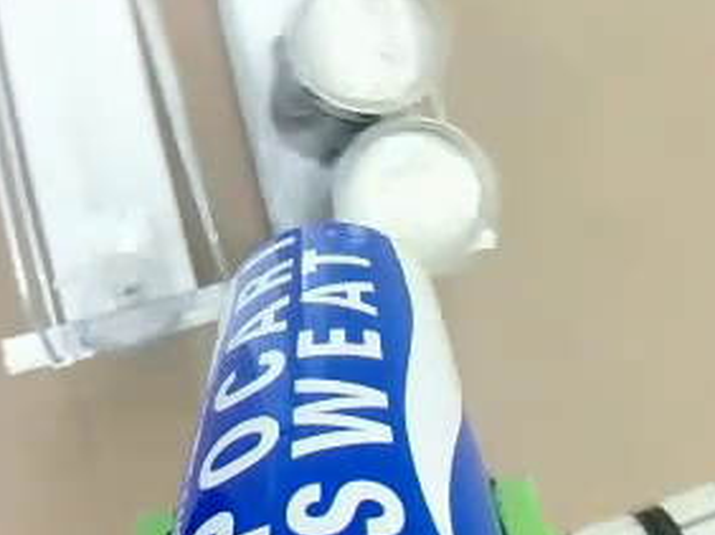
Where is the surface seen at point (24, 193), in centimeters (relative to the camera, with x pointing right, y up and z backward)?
(-16.4, 3.7, -42.9)

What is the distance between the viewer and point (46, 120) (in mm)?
427

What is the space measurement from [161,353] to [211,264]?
0.166ft

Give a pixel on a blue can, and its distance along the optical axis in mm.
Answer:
(338,505), 114 mm

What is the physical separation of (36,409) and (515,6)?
32.1cm

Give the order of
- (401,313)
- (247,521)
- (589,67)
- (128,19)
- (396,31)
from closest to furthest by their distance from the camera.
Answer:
(247,521)
(401,313)
(396,31)
(128,19)
(589,67)

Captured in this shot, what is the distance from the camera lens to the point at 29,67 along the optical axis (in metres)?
0.426

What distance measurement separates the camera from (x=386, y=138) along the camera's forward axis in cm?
30.9

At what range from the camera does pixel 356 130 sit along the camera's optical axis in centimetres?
33.7

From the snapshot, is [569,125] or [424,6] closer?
[424,6]

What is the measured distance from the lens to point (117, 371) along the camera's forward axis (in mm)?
438

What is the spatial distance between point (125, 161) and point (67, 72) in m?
0.054

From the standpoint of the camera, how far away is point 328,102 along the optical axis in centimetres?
30.6

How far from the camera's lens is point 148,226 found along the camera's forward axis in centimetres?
43.4

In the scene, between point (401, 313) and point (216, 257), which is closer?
point (401, 313)

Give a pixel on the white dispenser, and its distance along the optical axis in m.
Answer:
[84, 62], 0.429 m

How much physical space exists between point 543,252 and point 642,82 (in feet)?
0.360

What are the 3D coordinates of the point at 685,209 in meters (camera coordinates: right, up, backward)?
(0.180, 0.032, -0.480)

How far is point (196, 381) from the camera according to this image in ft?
1.456
